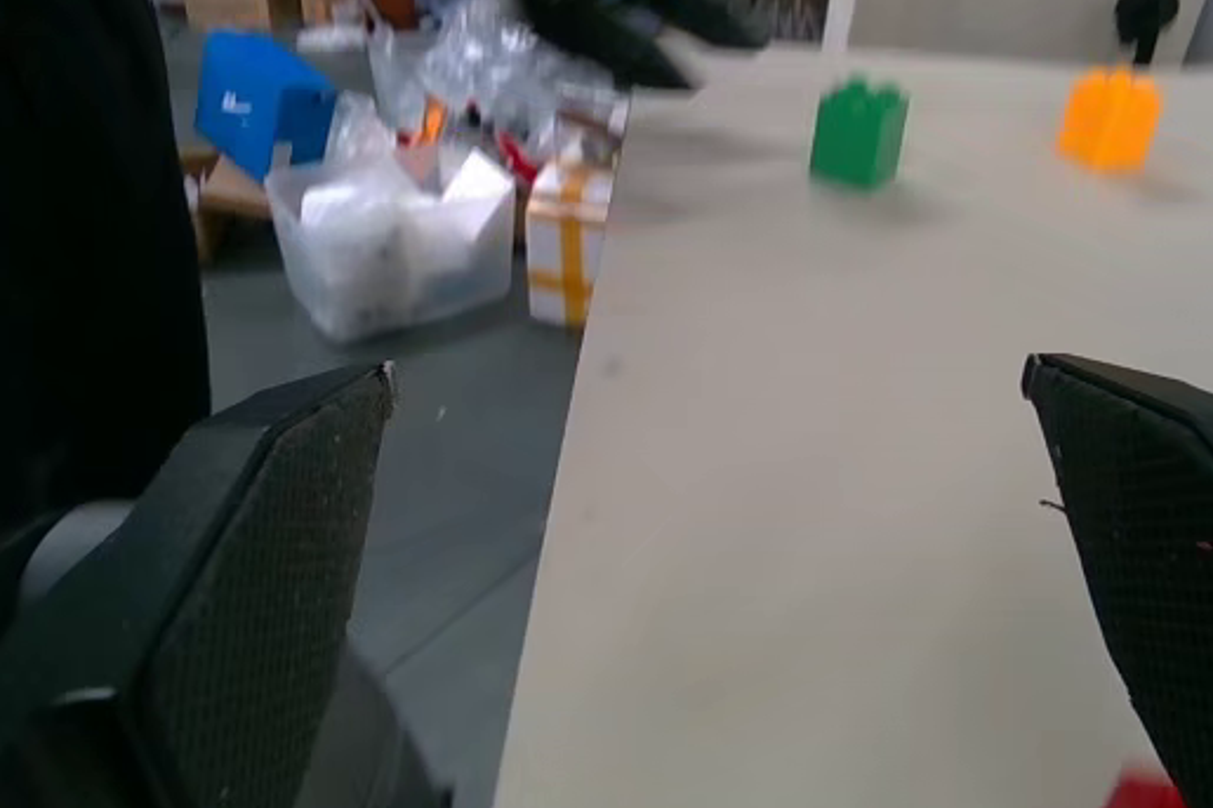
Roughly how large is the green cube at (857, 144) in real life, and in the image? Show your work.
Actual size ~ 4.4 cm
Edge pixels: (851, 184), (867, 86)
Apparent size = sqrt((867 - 851)**2 + (184 - 86)**2) = 99 px
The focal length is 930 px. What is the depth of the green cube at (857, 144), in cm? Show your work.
Distance from the camera = focal length * actual size / apparent size = 930 * 4.4 / 99 = 41.3 cm
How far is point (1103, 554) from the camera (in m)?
0.09
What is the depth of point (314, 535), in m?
0.08
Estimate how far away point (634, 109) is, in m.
0.50
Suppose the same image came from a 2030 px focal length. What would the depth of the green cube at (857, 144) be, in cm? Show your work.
Distance from the camera = focal length * actual size / apparent size = 2030 * 4.4 / 99 = 90.2 cm
